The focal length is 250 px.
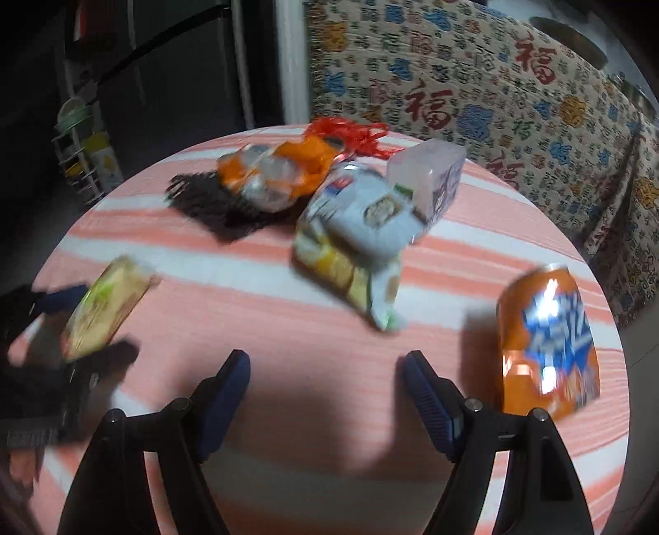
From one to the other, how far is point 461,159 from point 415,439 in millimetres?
189

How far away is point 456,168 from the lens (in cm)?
15.7

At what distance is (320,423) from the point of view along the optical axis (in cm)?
10.2

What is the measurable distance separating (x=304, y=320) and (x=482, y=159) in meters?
0.62

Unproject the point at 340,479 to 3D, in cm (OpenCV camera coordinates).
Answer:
(0.6, 8.6, 8.5)

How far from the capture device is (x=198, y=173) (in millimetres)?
243

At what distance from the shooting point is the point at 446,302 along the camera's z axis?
0.14m

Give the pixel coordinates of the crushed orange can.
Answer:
(547, 341)

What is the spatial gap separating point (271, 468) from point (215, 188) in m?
0.19

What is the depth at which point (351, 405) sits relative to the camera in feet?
0.35

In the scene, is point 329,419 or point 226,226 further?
point 226,226

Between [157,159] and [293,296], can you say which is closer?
[293,296]

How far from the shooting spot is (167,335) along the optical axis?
0.13 m

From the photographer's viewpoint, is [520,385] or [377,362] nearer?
[520,385]

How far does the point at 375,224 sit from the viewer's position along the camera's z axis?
10.6 cm

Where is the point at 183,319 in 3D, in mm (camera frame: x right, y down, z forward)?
(-86, 22, 133)

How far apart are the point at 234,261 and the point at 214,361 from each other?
6.9 centimetres

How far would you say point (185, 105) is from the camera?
50.4 centimetres
